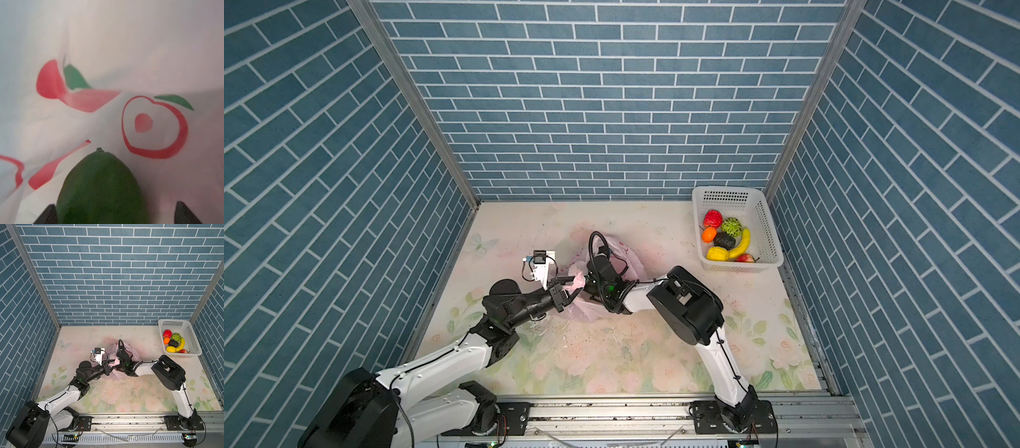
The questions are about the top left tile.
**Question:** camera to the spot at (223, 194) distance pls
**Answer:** 9.7cm

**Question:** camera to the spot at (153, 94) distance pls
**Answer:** 13.9cm

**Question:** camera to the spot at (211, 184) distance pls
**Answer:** 10.2cm

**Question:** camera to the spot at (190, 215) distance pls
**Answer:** 8.2cm

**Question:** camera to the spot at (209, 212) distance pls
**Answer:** 10.2cm

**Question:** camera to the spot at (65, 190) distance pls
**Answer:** 10.7cm

